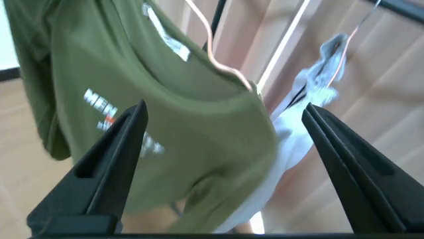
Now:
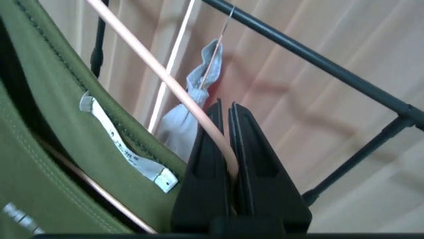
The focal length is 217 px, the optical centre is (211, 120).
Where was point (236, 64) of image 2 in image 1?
[356, 64]
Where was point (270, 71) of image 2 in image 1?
[403, 73]
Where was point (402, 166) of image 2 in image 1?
out of view
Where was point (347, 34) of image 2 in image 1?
out of view
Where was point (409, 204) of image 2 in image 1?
out of view
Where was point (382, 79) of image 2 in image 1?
out of view
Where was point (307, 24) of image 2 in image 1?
out of view
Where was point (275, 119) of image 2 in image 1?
[397, 132]
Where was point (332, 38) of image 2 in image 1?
out of view
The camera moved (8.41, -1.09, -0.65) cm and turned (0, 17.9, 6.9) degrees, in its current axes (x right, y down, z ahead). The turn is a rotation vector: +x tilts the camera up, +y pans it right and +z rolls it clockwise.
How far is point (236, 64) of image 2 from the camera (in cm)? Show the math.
In image 1: (356, 64)
Lens distortion: small
With the camera's turn undone = (356, 64) rotated by (0, -17.9, -6.9) degrees = (266, 60)
Parallax in x = 266 - 236 = 30 px
Pixels from centre = 266 - 211 = 55 px
Depth = (focal length · move right - pixels from centre · move ahead) / parallax = (217 · 8.41 - 55 · (-0.65)) / 30 = (1824.97 - (-35.75)) / 30 = 1860.72 / 30 = 62.0 cm
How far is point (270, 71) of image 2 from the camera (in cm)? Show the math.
In image 1: (403, 73)
Lens distortion: small
With the camera's turn undone = (403, 73) rotated by (0, -17.9, -6.9) degrees = (301, 66)
Parallax in x = 301 - 270 = 31 px
Pixels from centre = 301 - 211 = 90 px
Depth = (focal length · move right - pixels from centre · move ahead) / parallax = (217 · 8.41 - 90 · (-0.65)) / 31 = (1824.97 - (-58.5)) / 31 = 1883.47 / 31 = 60.8 cm
